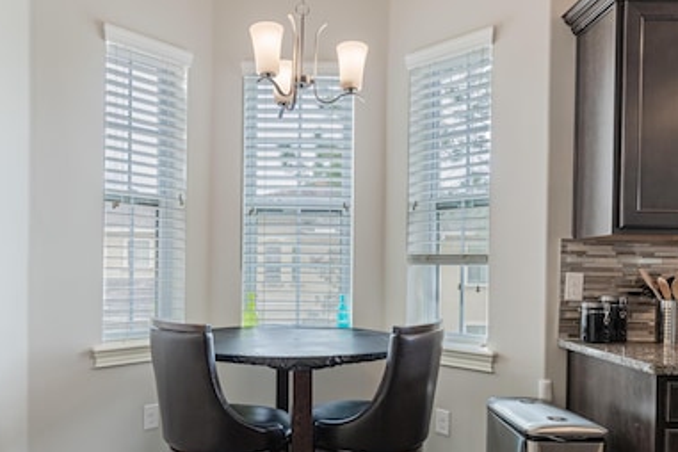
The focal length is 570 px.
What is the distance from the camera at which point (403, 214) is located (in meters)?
3.07

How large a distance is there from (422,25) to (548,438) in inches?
83.7

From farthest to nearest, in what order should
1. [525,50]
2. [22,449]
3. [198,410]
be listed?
1. [525,50]
2. [22,449]
3. [198,410]

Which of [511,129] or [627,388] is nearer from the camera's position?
[627,388]

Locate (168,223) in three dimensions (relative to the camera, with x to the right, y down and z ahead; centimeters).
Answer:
(-90, -1, 295)

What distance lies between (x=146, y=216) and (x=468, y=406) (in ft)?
6.16

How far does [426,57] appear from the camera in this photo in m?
3.04

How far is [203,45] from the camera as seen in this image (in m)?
3.13

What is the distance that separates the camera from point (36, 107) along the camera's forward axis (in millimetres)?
2454

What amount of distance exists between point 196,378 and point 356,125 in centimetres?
175

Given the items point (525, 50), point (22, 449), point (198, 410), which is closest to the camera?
point (198, 410)

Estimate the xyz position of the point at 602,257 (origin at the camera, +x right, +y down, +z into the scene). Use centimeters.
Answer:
(115, 15, 258)

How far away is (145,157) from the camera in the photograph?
2864mm

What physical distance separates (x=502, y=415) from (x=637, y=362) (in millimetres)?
511

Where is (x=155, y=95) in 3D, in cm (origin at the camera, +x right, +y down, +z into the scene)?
(-95, -67, 293)

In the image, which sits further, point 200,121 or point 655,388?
point 200,121

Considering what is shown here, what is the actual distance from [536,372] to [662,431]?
64 centimetres

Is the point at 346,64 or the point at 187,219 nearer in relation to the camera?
the point at 346,64

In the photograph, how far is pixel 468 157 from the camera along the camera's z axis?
2885 millimetres

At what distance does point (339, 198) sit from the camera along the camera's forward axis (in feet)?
10.4

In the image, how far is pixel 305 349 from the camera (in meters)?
2.15

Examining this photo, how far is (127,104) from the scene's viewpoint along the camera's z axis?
280cm

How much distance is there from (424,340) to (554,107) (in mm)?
1260
